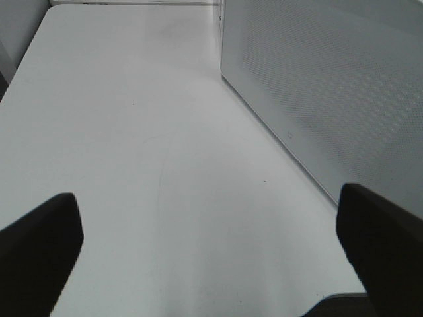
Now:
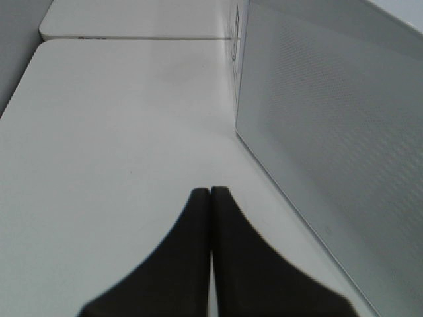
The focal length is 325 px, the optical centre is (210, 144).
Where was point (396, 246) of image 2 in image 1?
[334, 130]
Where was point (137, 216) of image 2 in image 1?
[140, 136]
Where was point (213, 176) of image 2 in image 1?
[202, 108]
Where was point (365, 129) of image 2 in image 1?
[310, 40]
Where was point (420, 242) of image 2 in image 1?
[347, 120]
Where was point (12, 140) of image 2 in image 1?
[31, 81]
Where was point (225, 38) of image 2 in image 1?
[213, 4]
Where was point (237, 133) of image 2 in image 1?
[222, 75]
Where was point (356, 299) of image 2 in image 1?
[311, 188]
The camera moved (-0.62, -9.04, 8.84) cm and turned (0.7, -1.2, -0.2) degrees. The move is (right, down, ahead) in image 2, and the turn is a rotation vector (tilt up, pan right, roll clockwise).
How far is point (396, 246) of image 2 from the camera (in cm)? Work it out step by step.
Match in image 1: (334, 130)
Lens distortion: small
With the camera's turn undone = (334, 130) rotated by (-0.7, 1.2, 0.2) degrees = (342, 134)
Parallax in y = 134 - 246 = -112 px
Pixels from centre = 134 - 144 = -10 px
Depth = (focal length * move down - pixels from centre * move ahead) / parallax = (325 * (-9.04) - (-10) * 8.84) / (-112) = (-2938 - (-88.4)) / (-112) = -2849.6 / (-112) = 25.4 cm
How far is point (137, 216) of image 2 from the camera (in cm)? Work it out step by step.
Match in image 1: (140, 136)
Lens distortion: small
With the camera's turn undone = (140, 136) rotated by (-0.7, 1.2, 0.2) degrees = (147, 140)
Parallax in y = 140 - 216 = -76 px
Pixels from centre = 140 - 144 = -4 px
Depth = (focal length * move down - pixels from centre * move ahead) / parallax = (325 * (-9.04) - (-4) * 8.84) / (-76) = (-2938 - (-35.36)) / (-76) = -2902.64 / (-76) = 38.2 cm
